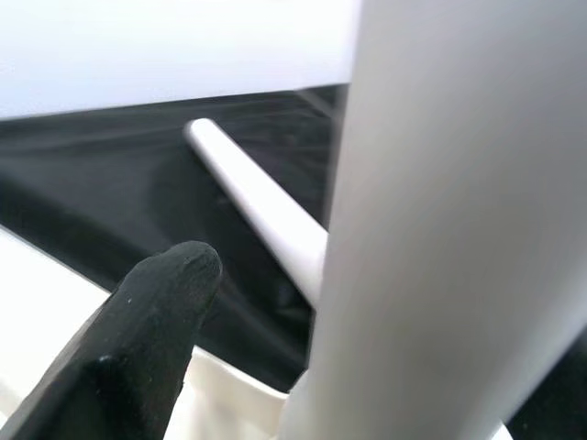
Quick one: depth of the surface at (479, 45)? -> 0.09 metres
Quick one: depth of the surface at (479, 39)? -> 0.10 metres
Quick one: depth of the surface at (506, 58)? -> 0.09 metres
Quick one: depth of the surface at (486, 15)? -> 0.09 metres
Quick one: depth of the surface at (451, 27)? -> 0.10 metres
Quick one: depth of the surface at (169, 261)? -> 0.08 metres
